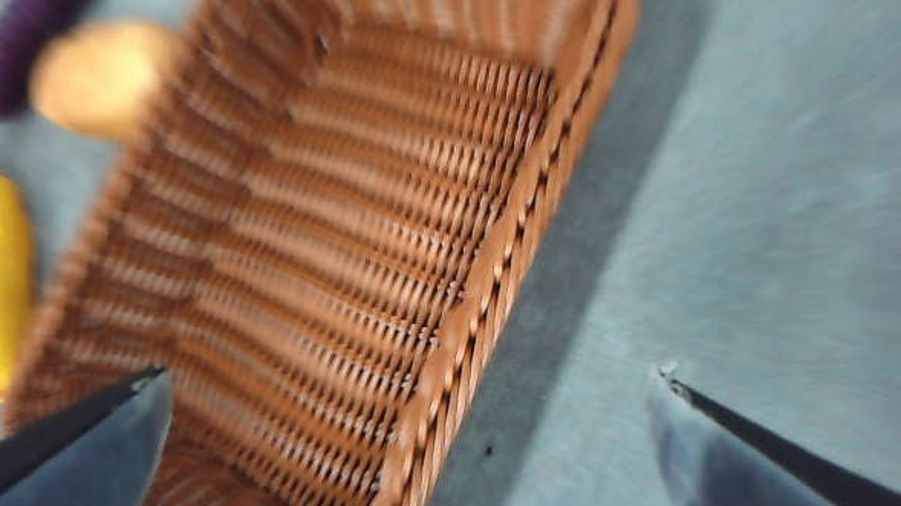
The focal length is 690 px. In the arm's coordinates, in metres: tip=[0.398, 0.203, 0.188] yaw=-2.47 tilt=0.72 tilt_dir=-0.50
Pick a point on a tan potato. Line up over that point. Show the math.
Tan potato: pixel (97, 74)
Going straight down, the gripper lands at: (550, 423)
Offset right in the image ≈ -0.215 m
Offset up in the image ≈ 0.170 m
Image right, in the arm's axes = (cos(yaw), sin(yaw)) = (cos(-2.47), sin(-2.47)) = (-0.783, -0.622)
Image up, in the arm's axes = (-sin(yaw), cos(yaw)) = (0.622, -0.783)
Move = offset right * image right + offset up * image up = -0.215 * (-0.783, -0.622) + 0.170 * (0.622, -0.783) = (0.274, 0.001) m
Target = tip + move = (0.398, 0.203) + (0.274, 0.001) = (0.672, 0.204) m
Length of the move = sqrt(0.274^2 + 0.001^2) = 0.274 m
Already lined up (within 0.02 m)? 0.274 >= 0.02, so no
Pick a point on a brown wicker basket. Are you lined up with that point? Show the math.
Brown wicker basket: pixel (317, 227)
Going straight down, the gripper lands at: (550, 423)
Offset right in the image ≈ -0.106 m
Offset up in the image ≈ 0.091 m
Image right, in the arm's axes = (cos(yaw), sin(yaw)) = (cos(-2.47), sin(-2.47)) = (-0.783, -0.622)
Image up, in the arm's axes = (-sin(yaw), cos(yaw)) = (0.622, -0.783)
Move = offset right * image right + offset up * image up = -0.106 * (-0.783, -0.622) + 0.091 * (0.622, -0.783) = (0.140, -0.005) m
Target = tip + move = (0.398, 0.203) + (0.140, -0.005) = (0.538, 0.198) m
Length of the move = sqrt(0.140^2 + (-0.005)^2) = 0.140 m
Lined up (within 0.02 m)? 0.140 >= 0.02, so no
